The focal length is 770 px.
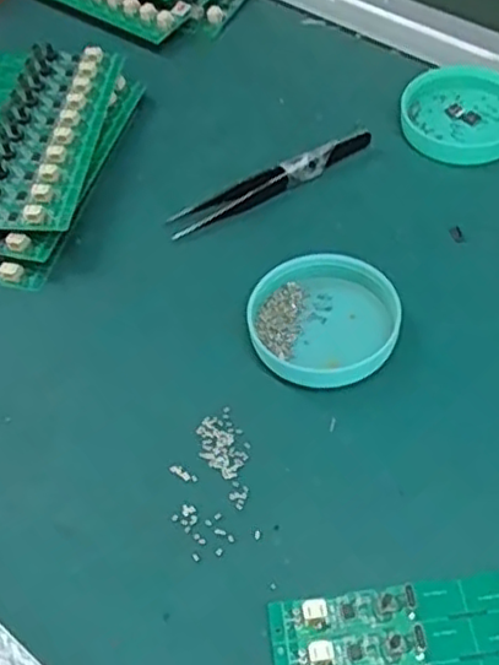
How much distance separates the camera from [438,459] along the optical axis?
30.0cm

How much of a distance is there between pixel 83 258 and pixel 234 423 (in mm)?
128

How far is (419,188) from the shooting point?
0.398m

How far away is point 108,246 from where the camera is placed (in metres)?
0.393

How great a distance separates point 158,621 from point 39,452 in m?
0.089

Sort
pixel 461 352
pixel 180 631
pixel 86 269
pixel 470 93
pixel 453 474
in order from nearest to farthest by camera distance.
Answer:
1. pixel 180 631
2. pixel 453 474
3. pixel 461 352
4. pixel 86 269
5. pixel 470 93

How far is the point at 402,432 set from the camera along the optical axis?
0.309 m

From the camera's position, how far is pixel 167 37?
0.497 metres

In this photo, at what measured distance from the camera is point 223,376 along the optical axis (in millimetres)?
330

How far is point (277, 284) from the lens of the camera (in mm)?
350

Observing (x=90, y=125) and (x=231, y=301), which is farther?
(x=90, y=125)

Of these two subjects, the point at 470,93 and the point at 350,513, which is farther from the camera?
the point at 470,93

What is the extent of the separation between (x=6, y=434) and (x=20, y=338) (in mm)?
50

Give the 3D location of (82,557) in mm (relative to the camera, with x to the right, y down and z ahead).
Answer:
(-62, 84, 286)

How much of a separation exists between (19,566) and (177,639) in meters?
0.068

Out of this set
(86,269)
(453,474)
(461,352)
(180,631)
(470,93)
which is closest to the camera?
(180,631)

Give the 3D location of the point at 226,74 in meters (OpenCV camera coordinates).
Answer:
(-0.014, -0.156, 0.478)

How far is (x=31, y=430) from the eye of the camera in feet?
1.065

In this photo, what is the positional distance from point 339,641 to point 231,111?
306 mm

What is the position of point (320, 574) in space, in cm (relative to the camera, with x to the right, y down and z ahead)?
(2.6, 8.8, 27.4)

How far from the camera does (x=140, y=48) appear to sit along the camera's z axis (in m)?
0.485

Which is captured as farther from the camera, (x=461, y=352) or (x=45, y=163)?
(x=45, y=163)

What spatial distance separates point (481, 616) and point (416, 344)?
11.9 centimetres
